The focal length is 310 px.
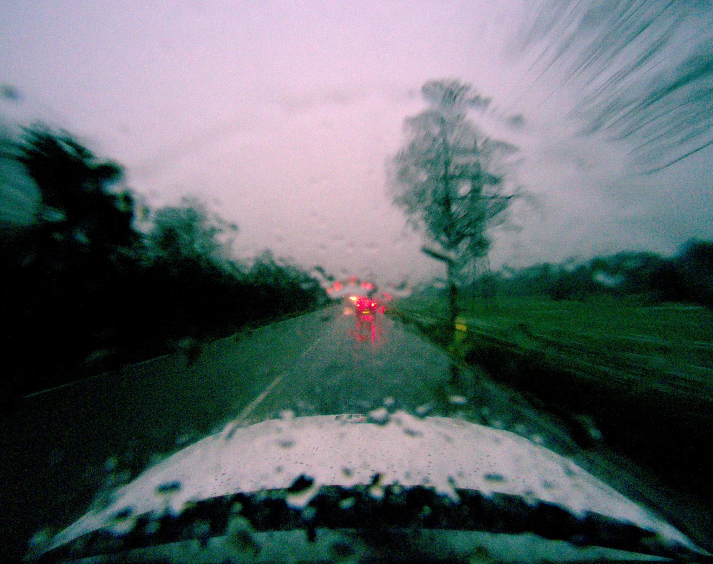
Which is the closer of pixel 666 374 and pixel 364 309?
pixel 666 374

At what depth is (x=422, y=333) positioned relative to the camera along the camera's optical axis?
1410cm

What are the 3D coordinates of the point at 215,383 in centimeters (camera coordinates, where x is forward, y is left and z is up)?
(568, 265, -188)

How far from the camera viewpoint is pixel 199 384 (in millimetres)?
5530

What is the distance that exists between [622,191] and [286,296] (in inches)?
1569

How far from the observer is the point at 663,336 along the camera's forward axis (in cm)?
2080

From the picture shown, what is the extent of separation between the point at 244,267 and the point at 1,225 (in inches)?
717

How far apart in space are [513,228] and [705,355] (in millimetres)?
10242

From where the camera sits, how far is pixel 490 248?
16621 millimetres

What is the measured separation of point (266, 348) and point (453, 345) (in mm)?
5867

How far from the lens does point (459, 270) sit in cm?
1725

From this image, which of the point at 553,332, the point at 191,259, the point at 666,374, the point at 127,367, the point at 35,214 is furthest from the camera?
the point at 553,332

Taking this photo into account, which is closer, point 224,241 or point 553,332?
point 553,332

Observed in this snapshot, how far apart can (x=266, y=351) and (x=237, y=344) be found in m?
2.28

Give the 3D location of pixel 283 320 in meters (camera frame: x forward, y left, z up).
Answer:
(22.51, 5.37, -2.81)

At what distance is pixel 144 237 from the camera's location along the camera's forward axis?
66.9 ft

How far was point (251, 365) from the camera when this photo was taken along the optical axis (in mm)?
7138

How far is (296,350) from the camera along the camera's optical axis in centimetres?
939

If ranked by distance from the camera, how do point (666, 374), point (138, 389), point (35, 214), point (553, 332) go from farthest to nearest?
point (553, 332)
point (35, 214)
point (666, 374)
point (138, 389)

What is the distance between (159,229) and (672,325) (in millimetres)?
41725

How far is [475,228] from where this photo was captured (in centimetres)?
1701

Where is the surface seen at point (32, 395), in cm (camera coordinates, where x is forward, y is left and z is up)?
(501, 537, -186)

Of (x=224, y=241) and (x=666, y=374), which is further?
(x=224, y=241)
